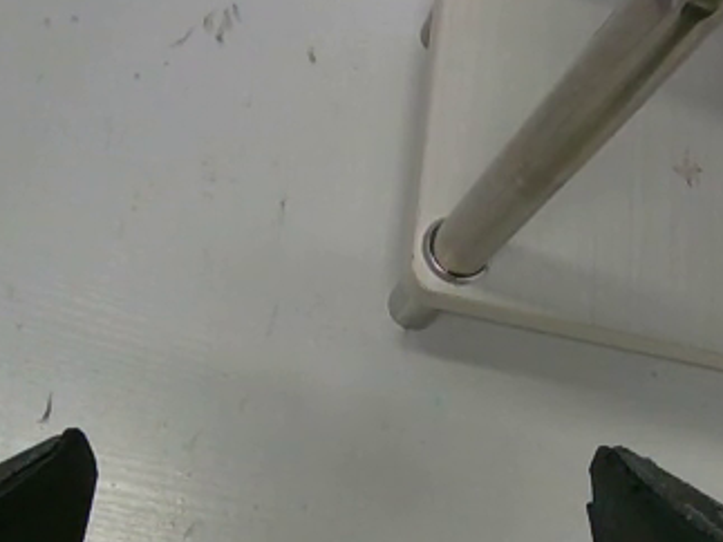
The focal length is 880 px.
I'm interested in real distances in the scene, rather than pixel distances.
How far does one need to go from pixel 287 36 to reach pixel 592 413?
0.816 ft

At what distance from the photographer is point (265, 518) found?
375 millimetres

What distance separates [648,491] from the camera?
116 mm

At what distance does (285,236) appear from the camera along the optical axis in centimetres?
42.7

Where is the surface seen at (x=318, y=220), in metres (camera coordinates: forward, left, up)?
(0.435, 0.021, 0.024)

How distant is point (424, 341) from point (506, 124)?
10.8 cm

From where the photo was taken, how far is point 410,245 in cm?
37.1

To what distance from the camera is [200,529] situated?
366 mm

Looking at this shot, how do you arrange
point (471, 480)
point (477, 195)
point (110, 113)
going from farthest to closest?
point (110, 113)
point (471, 480)
point (477, 195)

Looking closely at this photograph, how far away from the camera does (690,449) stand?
438 millimetres

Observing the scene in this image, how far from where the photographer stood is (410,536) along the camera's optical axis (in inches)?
15.21

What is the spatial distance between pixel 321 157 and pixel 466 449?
6.36 inches

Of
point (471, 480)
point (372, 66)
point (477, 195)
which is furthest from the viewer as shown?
point (372, 66)

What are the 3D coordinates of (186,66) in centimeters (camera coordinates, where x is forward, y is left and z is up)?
(44.9, 8.7, 10.1)

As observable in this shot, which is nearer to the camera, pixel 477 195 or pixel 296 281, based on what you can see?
pixel 477 195

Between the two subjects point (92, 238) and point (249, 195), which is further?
point (249, 195)

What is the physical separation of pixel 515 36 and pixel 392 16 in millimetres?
92

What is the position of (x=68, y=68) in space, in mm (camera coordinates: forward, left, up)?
(433, 141, 97)

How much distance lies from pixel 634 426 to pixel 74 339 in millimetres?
273

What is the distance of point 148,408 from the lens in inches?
14.99

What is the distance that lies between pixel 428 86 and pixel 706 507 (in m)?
0.315

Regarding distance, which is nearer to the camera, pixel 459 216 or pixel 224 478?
pixel 459 216

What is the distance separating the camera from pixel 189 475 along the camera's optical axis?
0.374 meters
